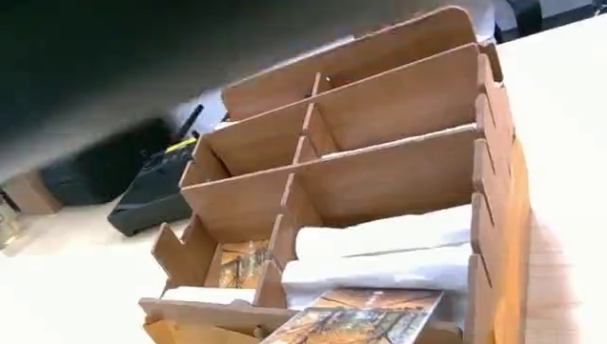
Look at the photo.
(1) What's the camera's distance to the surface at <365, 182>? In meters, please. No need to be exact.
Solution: 0.21
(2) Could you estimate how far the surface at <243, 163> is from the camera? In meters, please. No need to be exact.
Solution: 0.29
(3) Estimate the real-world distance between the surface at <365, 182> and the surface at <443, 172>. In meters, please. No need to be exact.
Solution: 0.04
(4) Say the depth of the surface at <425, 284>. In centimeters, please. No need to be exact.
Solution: 16
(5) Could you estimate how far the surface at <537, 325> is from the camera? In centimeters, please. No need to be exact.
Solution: 19
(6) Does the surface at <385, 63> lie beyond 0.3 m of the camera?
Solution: No
